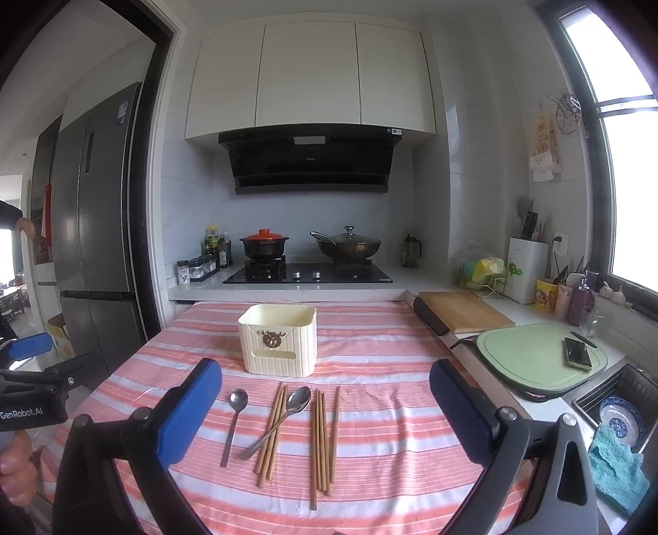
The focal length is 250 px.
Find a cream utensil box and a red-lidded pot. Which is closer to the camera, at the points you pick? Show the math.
Cream utensil box: pixel (277, 335), depth ~ 50.0 cm
Red-lidded pot: pixel (261, 246), depth ~ 118.2 cm
Depths: 50.0 < 118.2
Answer: cream utensil box
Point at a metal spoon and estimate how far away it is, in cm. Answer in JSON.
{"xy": [298, 400], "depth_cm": 43.5}
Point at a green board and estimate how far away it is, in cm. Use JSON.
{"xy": [526, 353], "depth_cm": 42.2}
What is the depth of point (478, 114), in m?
0.834
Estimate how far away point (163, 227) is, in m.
0.921
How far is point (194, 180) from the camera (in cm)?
116.8
